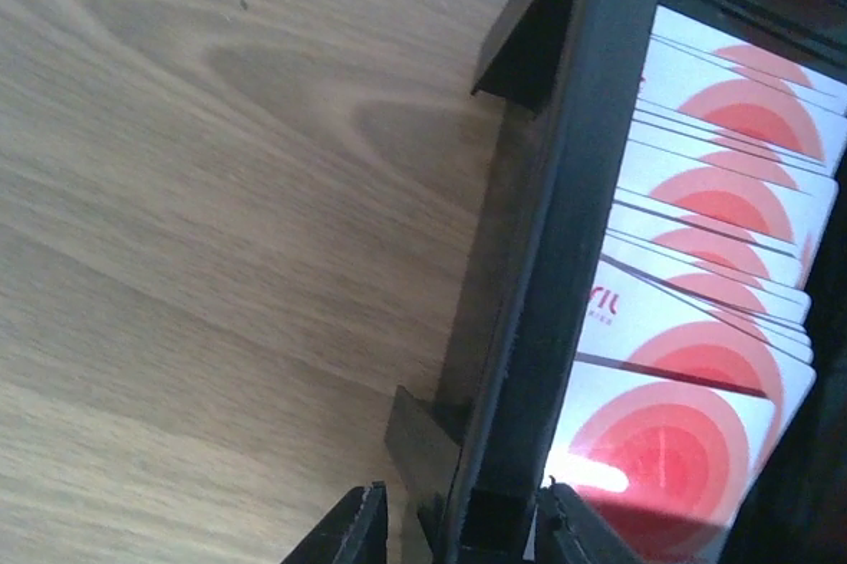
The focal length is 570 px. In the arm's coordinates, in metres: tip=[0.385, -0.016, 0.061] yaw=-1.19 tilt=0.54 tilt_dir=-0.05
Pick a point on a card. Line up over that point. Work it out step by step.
Card: at (719, 96)
Spot straight below the gripper: (461, 520)
Error right in the image ≈ 0.070 m
Error up in the image ≈ 0.088 m
Image right, in the arm's axes = (cos(yaw), sin(yaw)) = (cos(-1.19), sin(-1.19)) = (0.372, -0.928)
Image up, in the arm's axes = (-sin(yaw), cos(yaw)) = (0.928, 0.372)
Move = error right * image right + error up * image up = 0.070 * (0.372, -0.928) + 0.088 * (0.928, 0.372) = (0.108, -0.032) m
Target = tip + move = (0.385, -0.016) + (0.108, -0.032) = (0.493, -0.048) m
Distance to move = sqrt(0.108^2 + (-0.032)^2) = 0.113 m
Lined up to begin with (within 0.02 m)? 0.113 >= 0.02, so no
